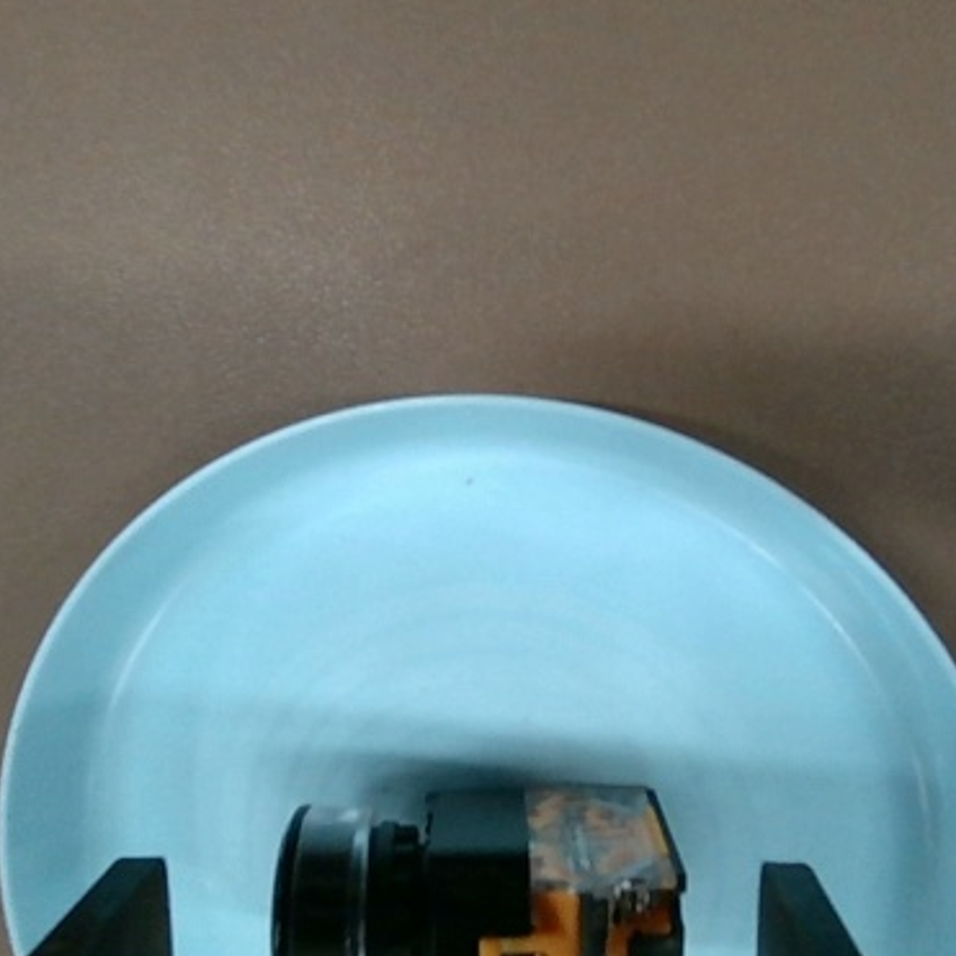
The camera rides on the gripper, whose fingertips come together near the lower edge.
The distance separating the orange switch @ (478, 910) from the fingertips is 0.7cm.
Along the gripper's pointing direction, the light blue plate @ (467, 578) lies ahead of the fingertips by 2.2cm.
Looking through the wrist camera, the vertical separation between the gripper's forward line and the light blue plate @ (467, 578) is 5.3cm up.
